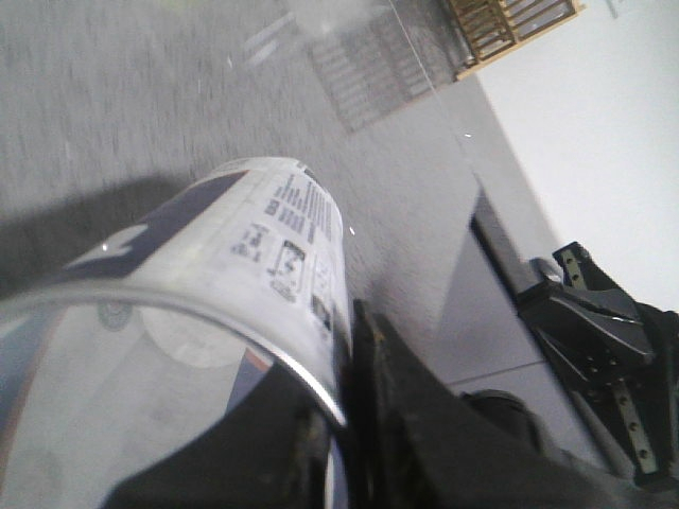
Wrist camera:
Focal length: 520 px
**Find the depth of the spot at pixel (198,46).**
35.3 cm

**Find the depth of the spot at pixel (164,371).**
17.2 cm

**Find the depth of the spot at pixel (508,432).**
39.6 cm

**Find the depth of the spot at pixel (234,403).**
16.9 cm

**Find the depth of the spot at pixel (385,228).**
51.6 cm

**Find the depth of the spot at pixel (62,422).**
14.3 cm

